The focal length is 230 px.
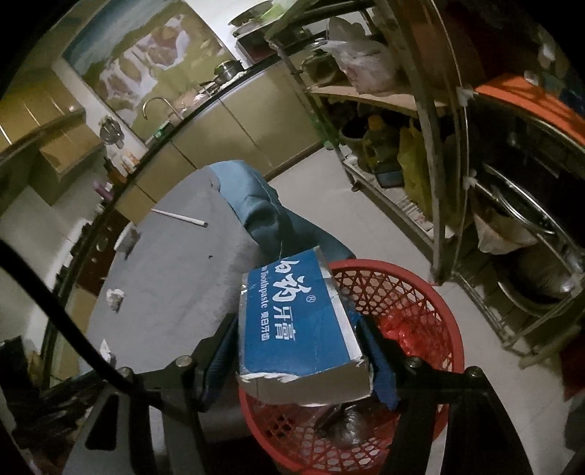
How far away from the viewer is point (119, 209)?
42.13 inches

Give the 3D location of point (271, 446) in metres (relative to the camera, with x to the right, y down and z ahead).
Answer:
(-0.026, 0.198, 0.172)

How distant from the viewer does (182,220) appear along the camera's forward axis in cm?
46.8

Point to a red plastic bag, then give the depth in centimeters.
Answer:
(406, 329), 23.9 centimeters

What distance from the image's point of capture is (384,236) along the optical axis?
91.5 centimetres

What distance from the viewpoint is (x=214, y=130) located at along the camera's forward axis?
124.9 centimetres

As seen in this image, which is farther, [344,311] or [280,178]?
[280,178]

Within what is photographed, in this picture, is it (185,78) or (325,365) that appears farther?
(185,78)

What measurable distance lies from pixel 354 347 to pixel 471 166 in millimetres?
454

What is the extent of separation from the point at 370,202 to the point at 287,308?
3.481 feet

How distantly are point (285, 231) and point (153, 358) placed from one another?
287 mm

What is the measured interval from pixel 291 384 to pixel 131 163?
2270 millimetres

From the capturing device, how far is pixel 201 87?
1.376 m

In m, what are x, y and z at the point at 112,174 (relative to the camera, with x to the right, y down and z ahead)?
(-1.694, -0.770, 1.454)

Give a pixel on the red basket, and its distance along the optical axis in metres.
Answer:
[431,292], 0.189 metres

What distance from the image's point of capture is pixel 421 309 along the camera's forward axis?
0.692ft

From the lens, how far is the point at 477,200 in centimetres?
38.0

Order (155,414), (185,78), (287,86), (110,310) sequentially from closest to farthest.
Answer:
(155,414)
(110,310)
(287,86)
(185,78)

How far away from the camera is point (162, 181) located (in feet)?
4.519
